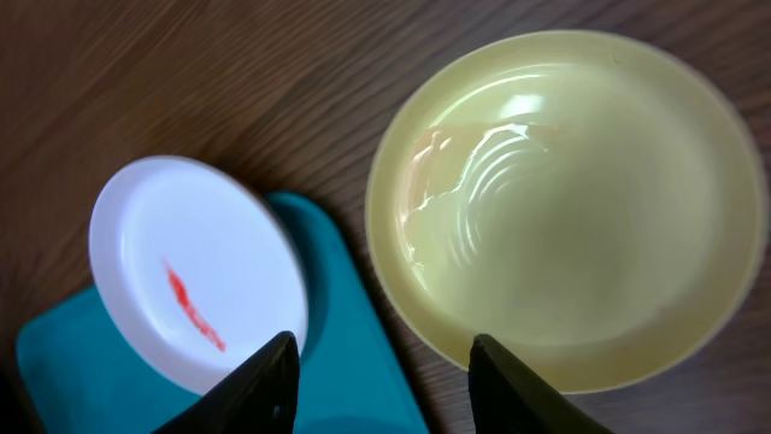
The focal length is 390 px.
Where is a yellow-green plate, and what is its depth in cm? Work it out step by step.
Location: (566, 206)
Endpoints: (374, 159), (762, 258)
Size in the image = sqrt((762 - 374)^2 + (258 - 159)^2) = 400 px
Physical size: about 20.2 cm
Depth = focal length * physical size / size in the image = 390 * 20.2 / 400 = 19.7 cm
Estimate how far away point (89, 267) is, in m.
0.370
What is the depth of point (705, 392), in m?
0.207
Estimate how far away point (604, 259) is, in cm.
21.5
